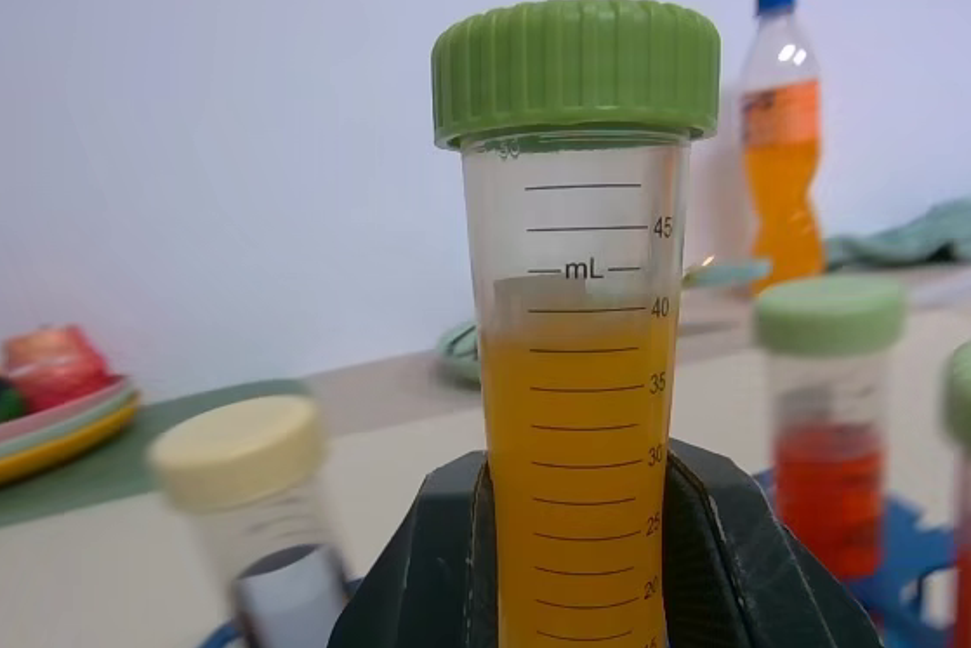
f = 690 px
Width across the cream cap near (x=240, y=452), please.
=> 0.033 meters
Please compute the straight-line distance between the green cap near (x=615, y=61) and the cream cap near (x=240, y=452).
=> 0.101 meters
Which sits closer to the camera, the cream cap near (x=240, y=452) or the green cap near (x=615, y=61), in this frame?
=> the green cap
